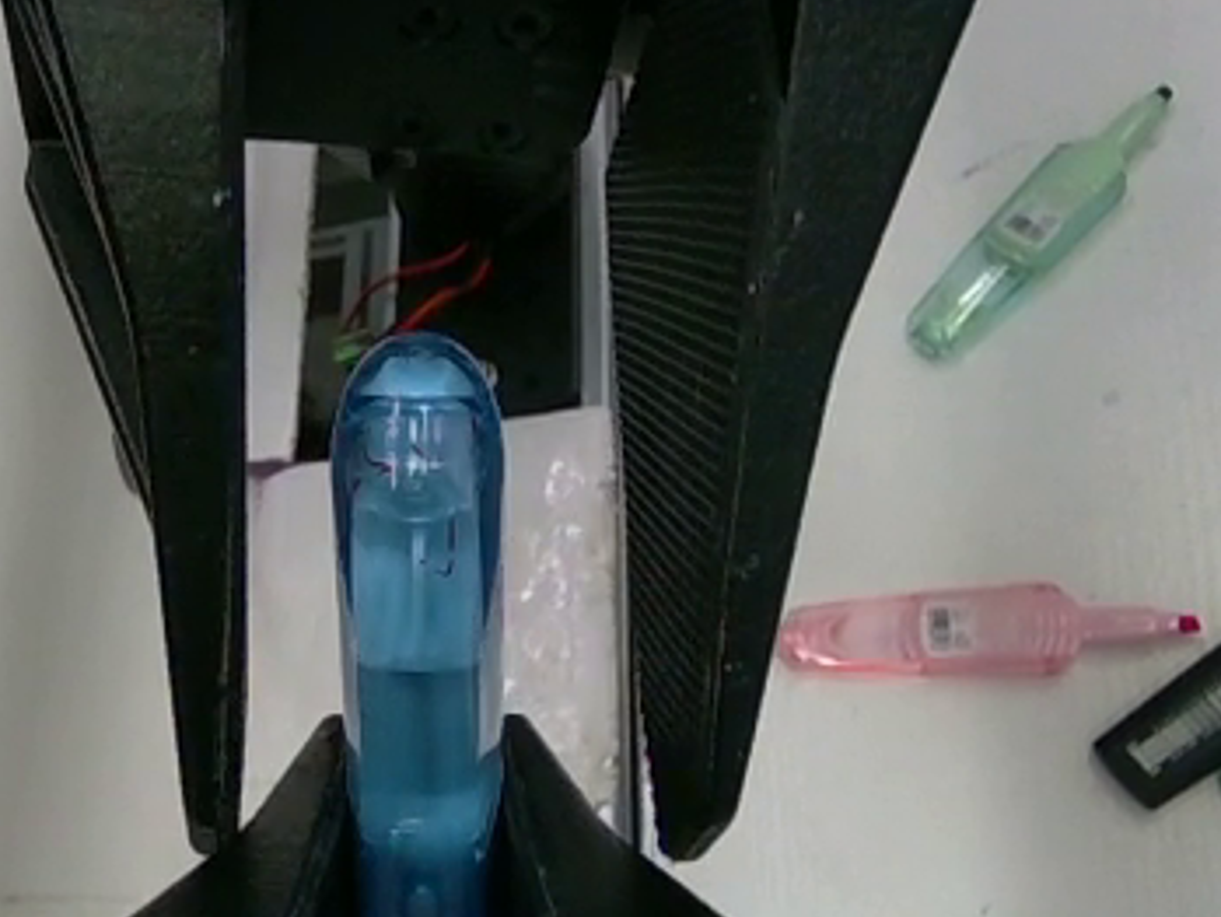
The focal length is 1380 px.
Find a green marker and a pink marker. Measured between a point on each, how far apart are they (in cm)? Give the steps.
Green marker: at (1072, 187), depth ≈ 44.2 cm
Pink marker: at (956, 631), depth ≈ 40.6 cm
Offset in the image plane ≈ 15.0 cm
Depth offset = 44.2 - 40.6 = 3.6 cm
Straight-line distance = √(offset in the image plane² + depth offset²) = √(15.0² + 3.6²) = 15.4 cm
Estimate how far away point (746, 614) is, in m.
0.123
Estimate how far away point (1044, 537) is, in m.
0.417
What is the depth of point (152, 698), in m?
0.510
